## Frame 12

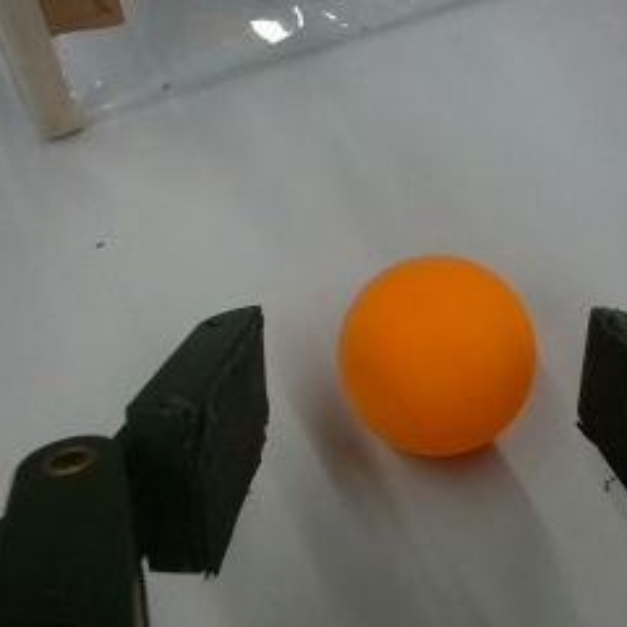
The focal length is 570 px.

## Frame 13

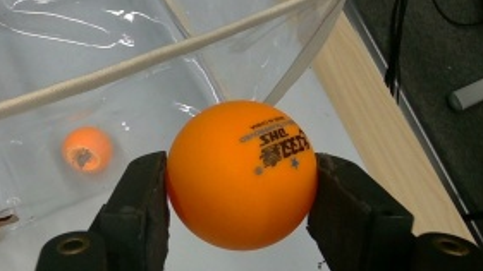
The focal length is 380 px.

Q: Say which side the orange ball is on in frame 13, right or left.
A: Left.
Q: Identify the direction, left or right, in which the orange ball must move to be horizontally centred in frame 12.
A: Left.
